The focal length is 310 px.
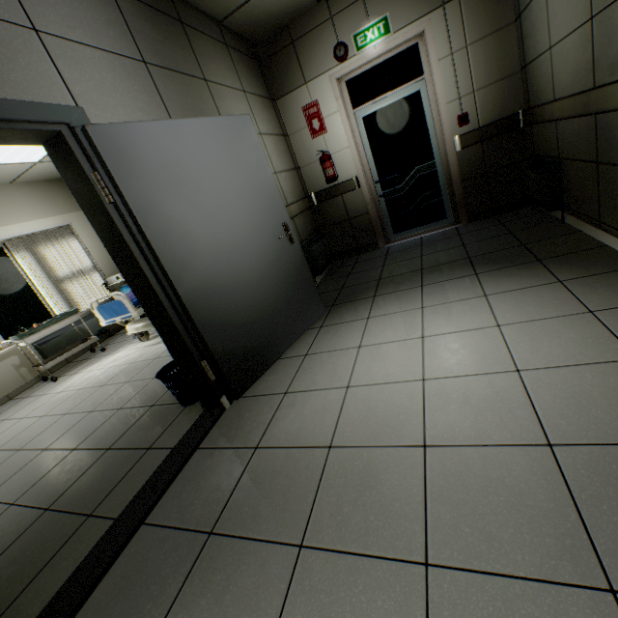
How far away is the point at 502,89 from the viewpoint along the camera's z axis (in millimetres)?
3803

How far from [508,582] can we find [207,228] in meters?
2.44

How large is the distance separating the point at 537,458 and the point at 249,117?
10.2 feet

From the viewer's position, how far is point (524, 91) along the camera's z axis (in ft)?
12.1

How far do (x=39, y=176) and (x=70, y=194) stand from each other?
0.72 m

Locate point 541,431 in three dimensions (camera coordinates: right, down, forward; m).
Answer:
(1.02, 0.54, 1.35)

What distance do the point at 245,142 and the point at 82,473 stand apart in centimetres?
298

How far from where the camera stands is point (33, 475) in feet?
8.57

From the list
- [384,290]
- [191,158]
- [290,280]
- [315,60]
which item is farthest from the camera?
[315,60]

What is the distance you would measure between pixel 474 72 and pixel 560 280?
121 inches

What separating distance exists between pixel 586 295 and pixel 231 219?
2610mm

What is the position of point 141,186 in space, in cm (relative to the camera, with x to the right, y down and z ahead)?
(-107, -78, 198)

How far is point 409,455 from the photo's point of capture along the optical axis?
1.48 meters

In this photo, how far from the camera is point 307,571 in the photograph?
1195 mm

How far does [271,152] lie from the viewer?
4.13 metres

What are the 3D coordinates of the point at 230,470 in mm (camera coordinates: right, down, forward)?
(-465, 955, 1825)

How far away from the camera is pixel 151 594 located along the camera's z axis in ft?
4.39

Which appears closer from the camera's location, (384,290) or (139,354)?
(384,290)

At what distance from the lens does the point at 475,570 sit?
102 centimetres

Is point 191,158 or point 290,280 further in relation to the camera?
point 290,280

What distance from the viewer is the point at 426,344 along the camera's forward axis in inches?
88.3

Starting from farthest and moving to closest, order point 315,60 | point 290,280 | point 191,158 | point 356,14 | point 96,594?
point 315,60, point 356,14, point 290,280, point 191,158, point 96,594

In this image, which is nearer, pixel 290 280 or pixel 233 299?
pixel 233 299
